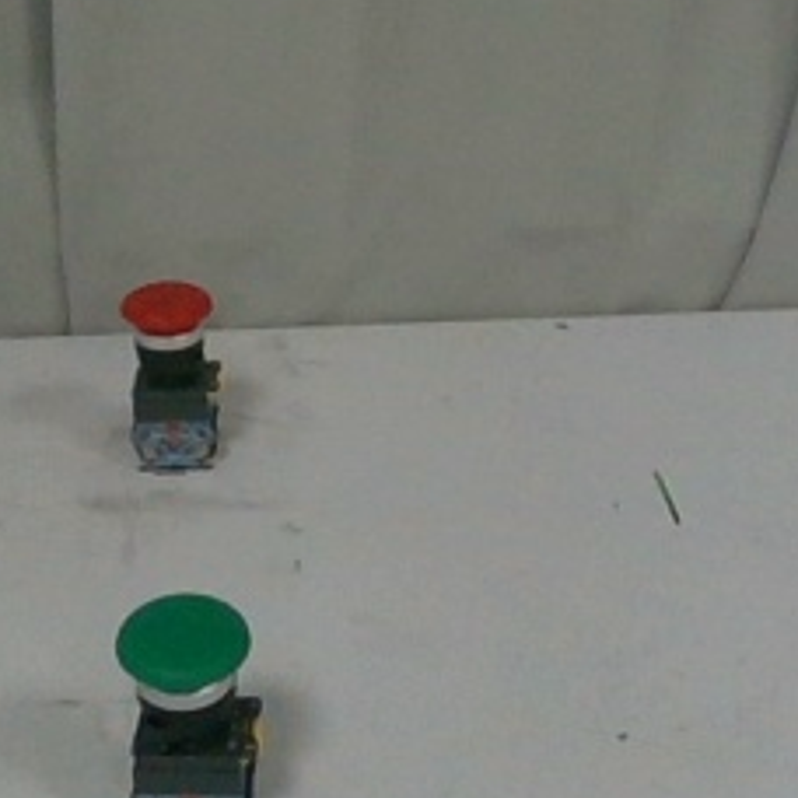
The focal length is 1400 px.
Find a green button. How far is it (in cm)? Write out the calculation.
Pixel: (183, 645)
Edges: (117, 645), (250, 645)
Size in the image = 250 − 117 = 133 px
True size ≈ 3.8 cm
Depth = focal length × true size ÷ size in the image = 1400 × 3.8 ÷ 133 = 40.0 cm
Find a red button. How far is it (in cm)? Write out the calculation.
Pixel: (169, 306)
Edges: (124, 309), (211, 309)
Size in the image = 211 − 124 = 87 px
True size ≈ 3.6 cm
Depth = focal length × true size ÷ size in the image = 1400 × 3.6 ÷ 87 = 57.9 cm
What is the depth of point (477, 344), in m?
0.695
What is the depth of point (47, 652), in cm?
50.9
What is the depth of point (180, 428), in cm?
59.3
